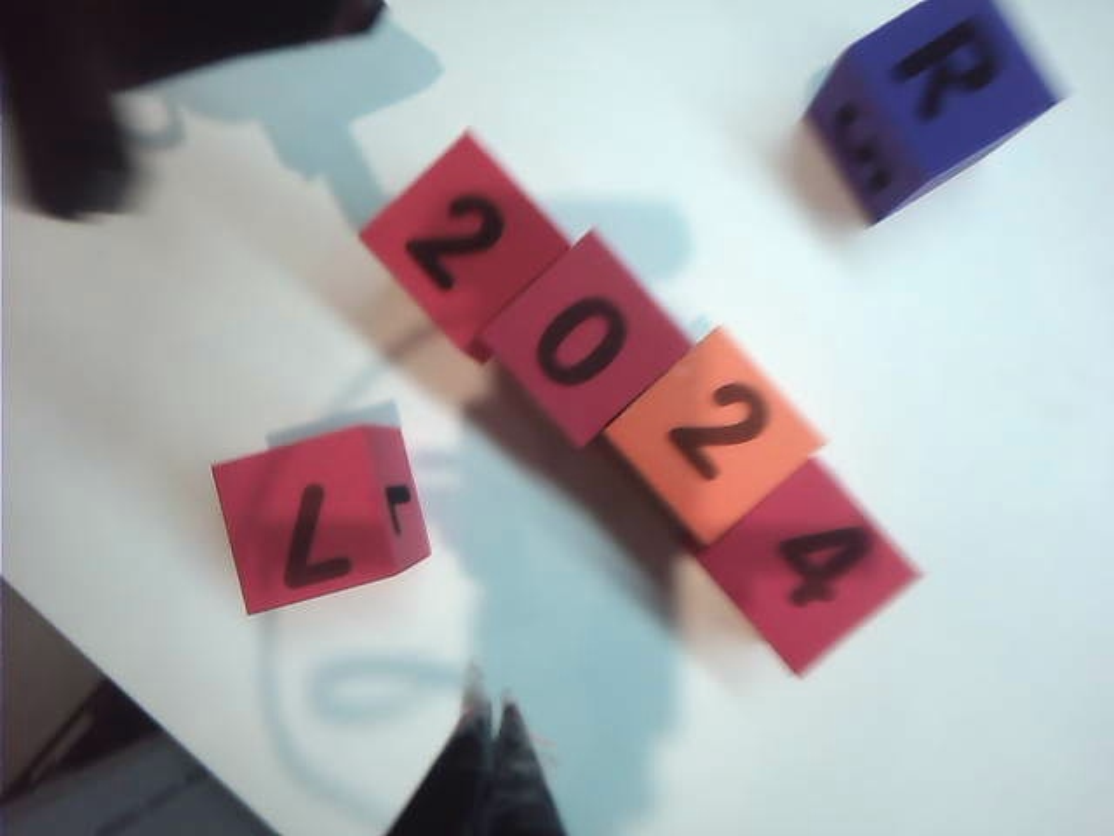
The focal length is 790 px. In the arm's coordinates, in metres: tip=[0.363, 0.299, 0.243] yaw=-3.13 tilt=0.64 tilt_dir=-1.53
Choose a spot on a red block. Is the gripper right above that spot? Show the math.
Red block: at (322, 512)
Going straight down, the gripper lands at: (561, 563)
Error right in the picture ≈ -0.076 m
Error up in the picture ≈ 0.020 m
Picture right, in the arm's axes = (cos(yaw), sin(yaw)) = (cos(-3.13), sin(-3.13)) = (-1.000, -0.012)
Picture up, in the arm's axes = (-sin(yaw), cos(yaw)) = (0.012, -1.000)
Move = error right * picture right + error up * picture up = -0.076 * (-1.000, -0.012) + 0.020 * (0.012, -1.000) = (0.076, -0.019) m
Goal = tip + move = (0.363, 0.299) + (0.076, -0.019) = (0.439, 0.280) m
Length of the move = sqrt(0.076^2 + (-0.019)^2) = 0.078 m
Lined up (within 0.02 m)? 0.078 >= 0.02, so no
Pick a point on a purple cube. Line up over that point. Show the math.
Purple cube: at (923, 96)
Going straight down, the gripper lands at: (561, 563)
Error right in the picture ≈ 0.114 m
Error up in the picture ≈ 0.154 m
Picture right, in the arm's axes = (cos(yaw), sin(yaw)) = (cos(-3.13), sin(-3.13)) = (-1.000, -0.012)
Picture up, in the arm's axes = (-sin(yaw), cos(yaw)) = (0.012, -1.000)
Move = error right * picture right + error up * picture up = 0.114 * (-1.000, -0.012) + 0.154 * (0.012, -1.000) = (-0.112, -0.155) m
Goal = tip + move = (0.363, 0.299) + (-0.112, -0.155) = (0.251, 0.144) m
Length of the move = sqrt((-0.112)^2 + (-0.155)^2) = 0.191 m
Lined up before moving (within 0.02 m)? 0.191 >= 0.02, so no
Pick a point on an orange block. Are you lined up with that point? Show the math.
Orange block: at (714, 436)
Going straight down, the gripper lands at: (561, 563)
Error right in the picture ≈ 0.051 m
Error up in the picture ≈ 0.046 m
Picture right, in the arm's axes = (cos(yaw), sin(yaw)) = (cos(-3.13), sin(-3.13)) = (-1.000, -0.012)
Picture up, in the arm's axes = (-sin(yaw), cos(yaw)) = (0.012, -1.000)
Move = error right * picture right + error up * picture up = 0.051 * (-1.000, -0.012) + 0.046 * (0.012, -1.000) = (-0.050, -0.047) m
Goal = tip + move = (0.363, 0.299) + (-0.050, -0.047) = (0.313, 0.252) m
Length of the move = sqrt((-0.050)^2 + (-0.047)^2) = 0.069 m
Lined up (within 0.02 m)? 0.069 >= 0.02, so no
